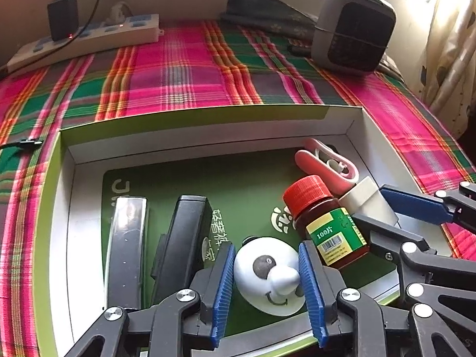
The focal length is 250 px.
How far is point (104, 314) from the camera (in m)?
0.059
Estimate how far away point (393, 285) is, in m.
0.145
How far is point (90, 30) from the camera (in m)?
0.234
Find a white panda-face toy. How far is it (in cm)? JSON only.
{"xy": [266, 263], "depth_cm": 10.9}
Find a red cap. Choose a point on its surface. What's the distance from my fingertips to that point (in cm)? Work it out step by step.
Where the fingertips would meet: at (264, 249), depth ≈ 13.1 cm
Red cap: at (306, 192), depth ≈ 14.3 cm
Ahead = object depth - fingertip depth = 14.3 - 13.1 = 1.2 cm
Right of the fingertips ≈ 2.5 cm
Down from the fingertips ≈ -3.1 cm
Straight-line distance = sqrt(ahead^2 + right^2 + down^2) = sqrt(1.2^2 + 2.5^2 + (-3.1)^2) = 4.2 cm
